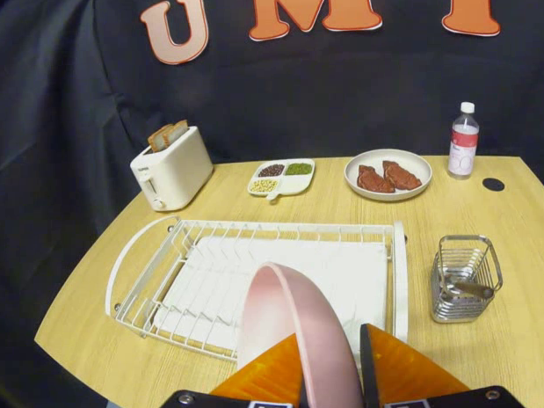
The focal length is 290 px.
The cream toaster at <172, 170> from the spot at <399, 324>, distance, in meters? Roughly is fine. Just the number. 0.58
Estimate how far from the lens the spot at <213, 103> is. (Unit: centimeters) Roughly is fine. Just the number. 82
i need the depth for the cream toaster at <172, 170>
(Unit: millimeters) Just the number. 634
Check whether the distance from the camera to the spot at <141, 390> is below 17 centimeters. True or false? False.
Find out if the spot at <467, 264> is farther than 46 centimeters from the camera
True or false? False.
